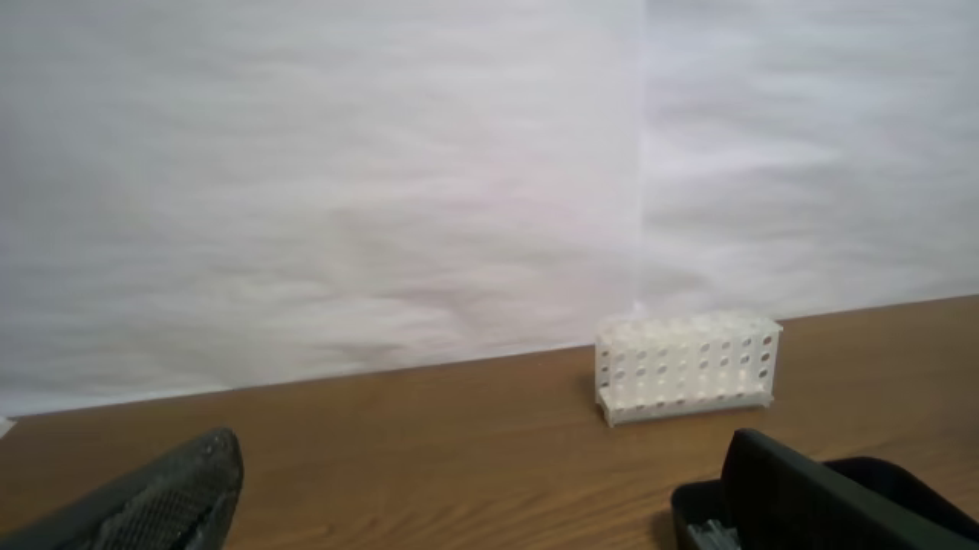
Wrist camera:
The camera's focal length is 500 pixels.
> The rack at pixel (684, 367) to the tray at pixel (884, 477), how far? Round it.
~18 cm.
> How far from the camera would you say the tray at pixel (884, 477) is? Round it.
~37 cm.
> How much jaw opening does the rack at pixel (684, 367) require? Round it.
~10 cm.
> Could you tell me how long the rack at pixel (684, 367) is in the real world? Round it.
~19 cm.
